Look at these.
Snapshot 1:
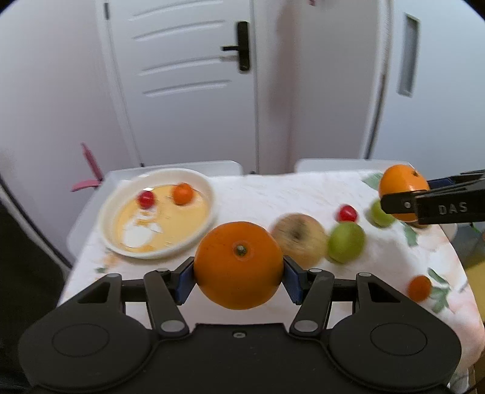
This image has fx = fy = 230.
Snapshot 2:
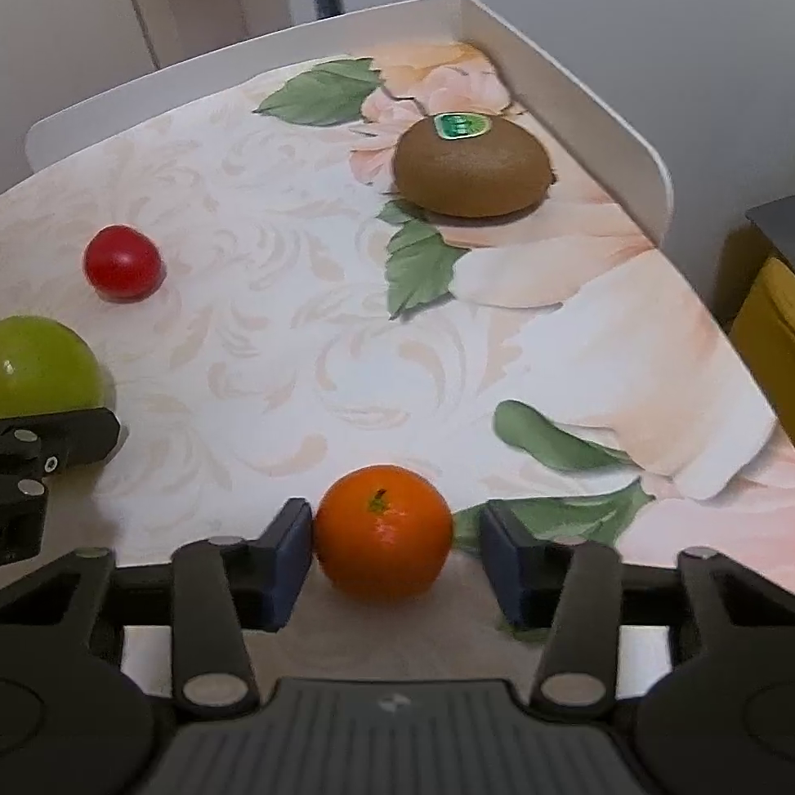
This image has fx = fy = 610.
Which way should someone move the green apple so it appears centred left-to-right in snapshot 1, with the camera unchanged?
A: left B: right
A
